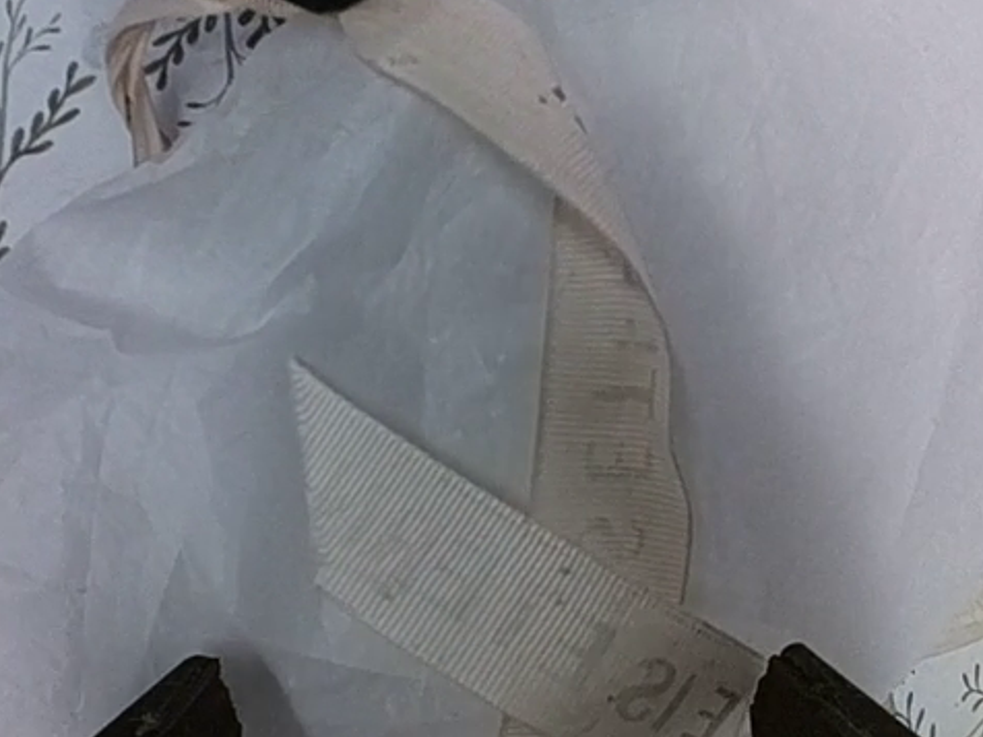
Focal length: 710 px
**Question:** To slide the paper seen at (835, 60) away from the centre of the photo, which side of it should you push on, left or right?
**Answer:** left

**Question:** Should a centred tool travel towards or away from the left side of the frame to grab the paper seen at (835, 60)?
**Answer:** away from

